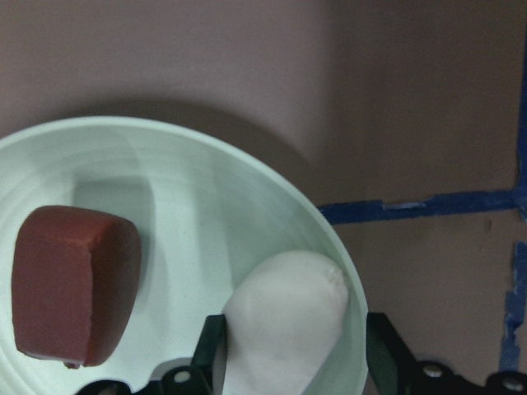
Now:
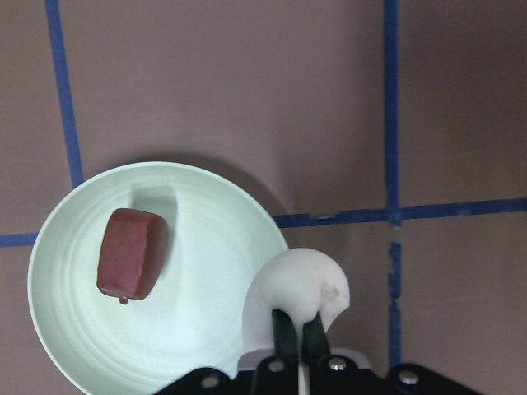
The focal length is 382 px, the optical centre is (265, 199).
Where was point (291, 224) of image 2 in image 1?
[349, 217]
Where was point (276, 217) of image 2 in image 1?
[324, 207]
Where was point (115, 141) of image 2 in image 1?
[30, 79]
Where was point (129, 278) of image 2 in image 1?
[72, 338]
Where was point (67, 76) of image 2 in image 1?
out of view
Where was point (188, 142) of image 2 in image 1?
[162, 78]
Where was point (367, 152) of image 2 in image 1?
[495, 87]
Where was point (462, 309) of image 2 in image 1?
out of view
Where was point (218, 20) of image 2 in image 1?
out of view
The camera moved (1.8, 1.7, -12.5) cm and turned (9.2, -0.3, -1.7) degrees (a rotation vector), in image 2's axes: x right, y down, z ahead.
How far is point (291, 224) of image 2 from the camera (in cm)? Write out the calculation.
Match in image 1: (349, 217)
Lens distortion: small
With the camera's turn undone = (349, 217) rotated by (-9.2, 0.3, 1.7) degrees = (351, 282)
Shift in x = 351 - 291 = 60 px
Pixels from centre = 351 - 265 = 86 px
Depth = (focal length * move right - pixels from centre * move ahead) / shift = (382 * 1.8 - 86 * (-12.5)) / 60 = (687.6 - (-1075)) / 60 = 1762.6 / 60 = 29.4 cm
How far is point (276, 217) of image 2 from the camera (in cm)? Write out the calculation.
Match in image 1: (324, 207)
Lens distortion: small
With the camera's turn undone = (324, 207) rotated by (-9.2, 0.3, 1.7) degrees = (326, 271)
Shift in y = 271 - 217 = 54 px
Pixels from centre = 271 - 199 = 72 px
Depth = (focal length * move down - pixels from centre * move ahead) / shift = (382 * 1.7 - 72 * (-12.5)) / 54 = (649.4 - (-900)) / 54 = 1549.4 / 54 = 28.7 cm
